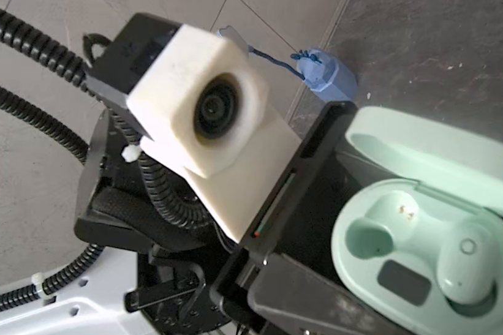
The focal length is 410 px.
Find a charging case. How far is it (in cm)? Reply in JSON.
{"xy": [431, 262], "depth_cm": 11.9}
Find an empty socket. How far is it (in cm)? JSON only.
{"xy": [369, 239], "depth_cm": 13.4}
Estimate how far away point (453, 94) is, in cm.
54.1
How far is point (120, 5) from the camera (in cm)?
61.2
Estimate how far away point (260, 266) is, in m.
0.158
